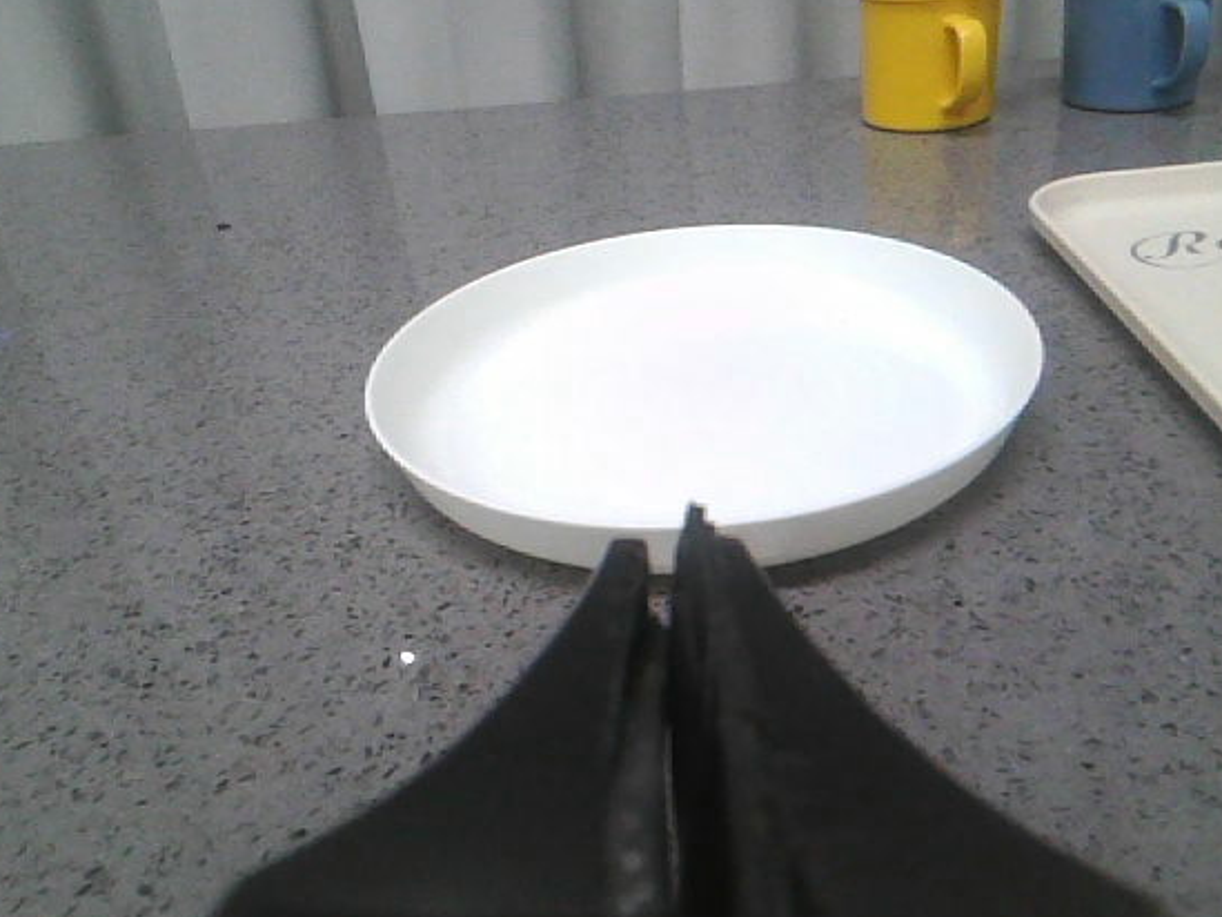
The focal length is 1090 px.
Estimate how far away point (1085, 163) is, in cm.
49.4
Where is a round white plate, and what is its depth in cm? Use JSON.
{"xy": [702, 379], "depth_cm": 32.7}
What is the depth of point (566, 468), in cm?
28.6
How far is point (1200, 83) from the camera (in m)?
0.608
